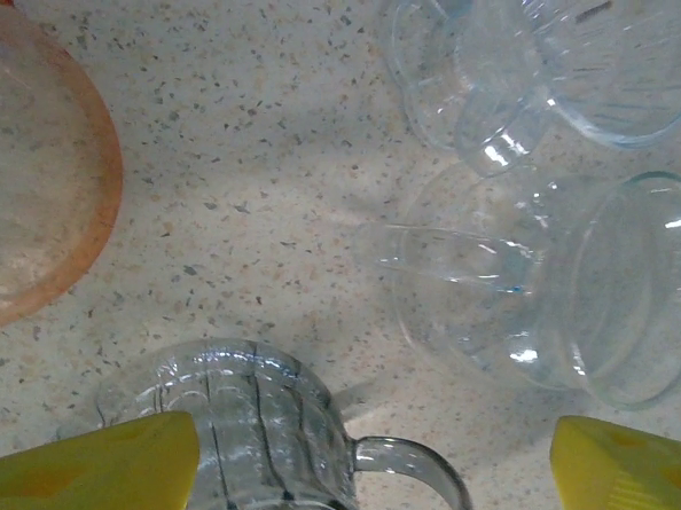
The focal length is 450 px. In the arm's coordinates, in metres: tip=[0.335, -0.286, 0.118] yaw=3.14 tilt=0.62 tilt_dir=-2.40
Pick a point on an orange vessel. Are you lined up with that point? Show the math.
Orange vessel: at (46, 195)
Going straight down, the gripper lands at: (265, 346)
Error right in the picture ≈ -0.071 m
Error up in the picture ≈ 0.057 m
Picture right, in the arm's axes = (cos(yaw), sin(yaw)) = (cos(3.14), sin(3.14)) = (-1.000, 0.002)
Picture up, in the arm's axes = (-sin(yaw), cos(yaw)) = (-0.002, -1.000)
Move = error right × picture right + error up × picture up = -0.071 × (-1.000, 0.002) + 0.057 × (-0.002, -1.000) = (0.071, -0.057) m
New position = tip + move = (0.335, -0.286) + (0.071, -0.057) = (0.406, -0.343) m
Distance to move = √(0.071² + (-0.057)²) = 0.091 m
Lined up (within 0.02 m)? 0.091 ≥ 0.02, so no
